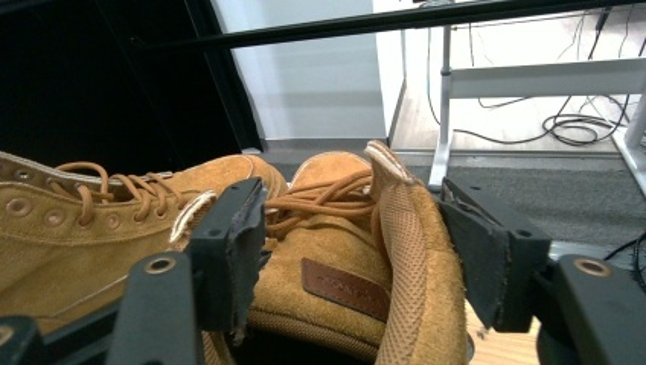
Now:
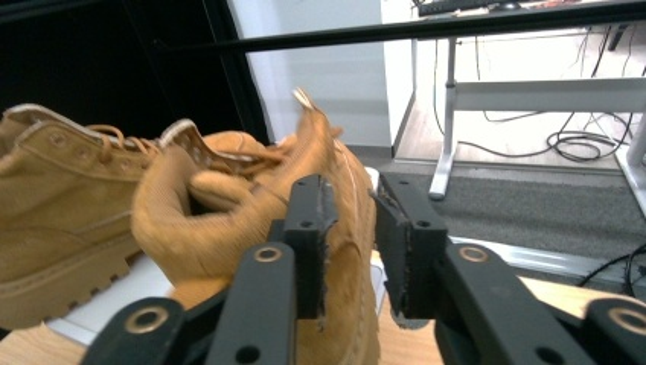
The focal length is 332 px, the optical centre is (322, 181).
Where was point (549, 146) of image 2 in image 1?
[545, 131]
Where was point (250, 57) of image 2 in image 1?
[235, 52]
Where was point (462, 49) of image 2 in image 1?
[457, 35]
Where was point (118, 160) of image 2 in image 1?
[103, 217]
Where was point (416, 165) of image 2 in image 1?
[413, 155]
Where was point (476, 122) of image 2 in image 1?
[471, 109]
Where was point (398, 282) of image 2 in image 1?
on the gripper
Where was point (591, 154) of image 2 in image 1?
[589, 137]
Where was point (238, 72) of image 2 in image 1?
[223, 68]
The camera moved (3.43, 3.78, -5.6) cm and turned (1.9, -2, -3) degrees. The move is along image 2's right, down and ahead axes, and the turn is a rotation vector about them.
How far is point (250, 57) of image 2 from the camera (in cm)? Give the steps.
In image 1: (235, 52)
Lens distortion: small
Without the rotation = (235, 52) rotated by (-1.9, 2, 3) degrees = (255, 62)
Shift in x = 255 - 250 = 5 px, too small to triangulate
Estimated depth ≈ 172.9 cm
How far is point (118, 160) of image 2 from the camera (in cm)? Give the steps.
In image 1: (103, 217)
Lens distortion: small
Without the rotation = (103, 217) rotated by (-1.9, 2, 3) degrees = (117, 216)
Shift in y = 216 - 160 = 56 px
Pixels from centre = 216 - 181 = 35 px
Depth = (focal length * move down - pixels from centre * move ahead) / shift = (332 * 3.78 - 35 * (-5.6)) / 56 = (1254.96 - (-196)) / 56 = 1450.96 / 56 = 25.9 cm
